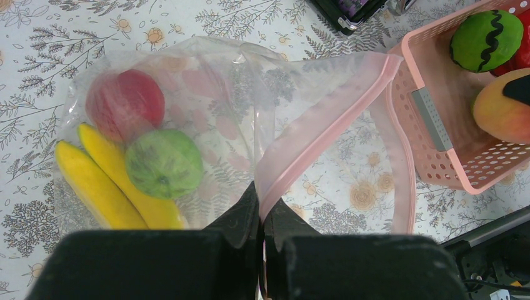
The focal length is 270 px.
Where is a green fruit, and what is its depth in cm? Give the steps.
Location: (162, 154)
Endpoints: (127, 169), (201, 159)
Size in pixels = √((201 − 127)² + (169 − 159)²) = 75 px
Actual size ≈ 7.3 cm
Depth = focal length × actual size / size in pixels = 270 × 7.3 / 75 = 26.3 cm
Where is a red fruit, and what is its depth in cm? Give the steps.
Location: (125, 103)
Endpoints: (91, 120), (158, 86)
Size in pixels = √((158 − 91)² + (120 − 86)²) = 75 px
Actual size ≈ 7.5 cm
Depth = focal length × actual size / size in pixels = 270 × 7.5 / 75 = 27.0 cm
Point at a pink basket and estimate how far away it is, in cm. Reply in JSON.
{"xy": [486, 159], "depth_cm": 36.6}
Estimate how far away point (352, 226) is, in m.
0.371
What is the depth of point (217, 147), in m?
0.321
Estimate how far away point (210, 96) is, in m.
0.325
